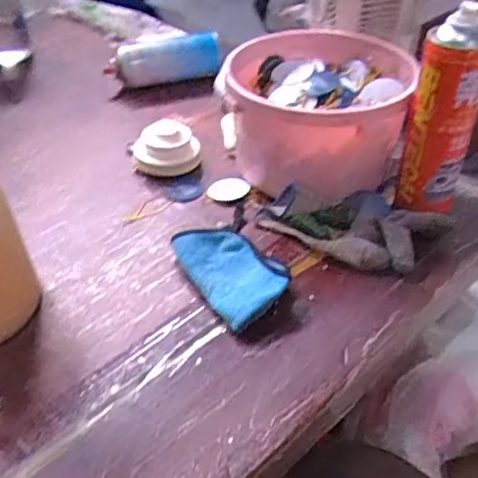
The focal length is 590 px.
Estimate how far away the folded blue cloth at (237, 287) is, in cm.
61.2
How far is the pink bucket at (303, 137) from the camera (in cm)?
73.4
